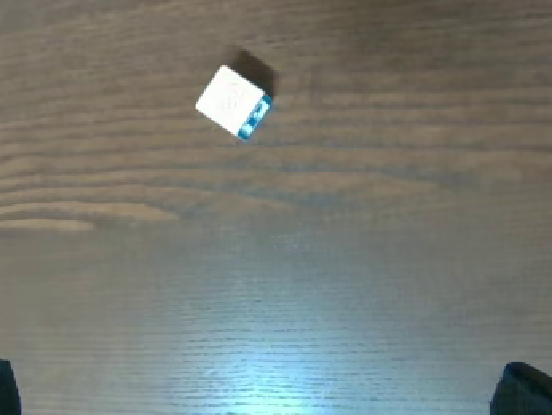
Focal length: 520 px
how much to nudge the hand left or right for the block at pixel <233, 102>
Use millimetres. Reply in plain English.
My estimate is 9 mm left.

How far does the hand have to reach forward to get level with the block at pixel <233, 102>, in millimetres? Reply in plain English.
221 mm more.

